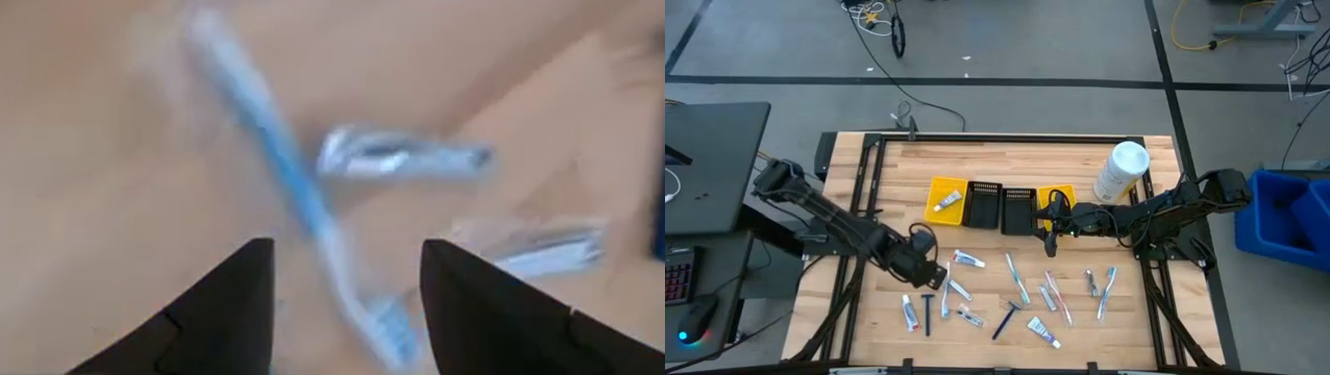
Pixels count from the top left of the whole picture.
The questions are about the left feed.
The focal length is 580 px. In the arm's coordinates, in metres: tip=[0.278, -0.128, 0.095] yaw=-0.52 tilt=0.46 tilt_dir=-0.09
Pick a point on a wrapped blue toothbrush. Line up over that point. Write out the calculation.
Wrapped blue toothbrush: pixel (291, 182)
Where the gripper would land: (207, 178)
Gap right in the picture ≈ 0.031 m
Gap up in the picture ≈ -0.003 m
Picture right, in the arm's axes = (cos(yaw), sin(yaw)) = (cos(-0.52), sin(-0.52)) = (0.868, -0.497)
Picture up, in the arm's axes = (-sin(yaw), cos(yaw)) = (0.497, 0.868)
Move = gap right × picture right + gap up × picture up = 0.031 × (0.868, -0.497) + (-0.003) × (0.497, 0.868) = (0.025, -0.018) m
Goal = tip + move = (0.278, -0.128) + (0.025, -0.018) = (0.303, -0.146) m
Distance to move = √(0.025² + (-0.018)²) = 0.031 m
Lined up before moving (within 0.02 m)? 0.031 ≥ 0.02, so no
